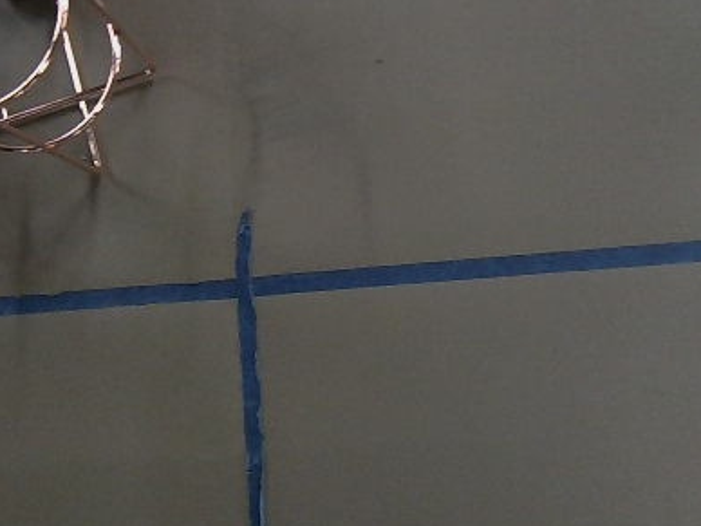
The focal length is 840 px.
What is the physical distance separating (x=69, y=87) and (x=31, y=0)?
56 mm

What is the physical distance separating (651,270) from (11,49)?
1.140ft

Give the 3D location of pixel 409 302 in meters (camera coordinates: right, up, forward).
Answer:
(0.028, -0.019, 0.409)

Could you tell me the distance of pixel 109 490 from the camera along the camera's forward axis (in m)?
0.41

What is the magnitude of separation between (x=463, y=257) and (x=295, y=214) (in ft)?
0.28

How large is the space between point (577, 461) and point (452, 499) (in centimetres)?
5.9

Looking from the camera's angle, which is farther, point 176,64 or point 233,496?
point 176,64

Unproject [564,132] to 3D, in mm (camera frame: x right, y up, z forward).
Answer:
(104, 64, 411)

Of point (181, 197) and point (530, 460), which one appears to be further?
point (181, 197)

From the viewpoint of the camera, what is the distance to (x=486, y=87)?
417mm

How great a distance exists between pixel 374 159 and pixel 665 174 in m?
0.14

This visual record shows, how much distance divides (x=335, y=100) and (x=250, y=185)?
6.1 cm

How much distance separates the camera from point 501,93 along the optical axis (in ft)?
1.36

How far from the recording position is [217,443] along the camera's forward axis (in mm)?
410

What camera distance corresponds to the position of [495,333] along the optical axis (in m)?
0.40

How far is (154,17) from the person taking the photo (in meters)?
0.44

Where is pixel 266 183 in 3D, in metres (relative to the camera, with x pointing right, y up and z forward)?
(-0.043, 0.040, 0.422)

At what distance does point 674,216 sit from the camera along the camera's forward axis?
1.321 ft

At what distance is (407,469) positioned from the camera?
0.40m

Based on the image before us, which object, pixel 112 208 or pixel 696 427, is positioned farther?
pixel 112 208

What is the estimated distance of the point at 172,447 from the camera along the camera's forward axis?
0.41 m
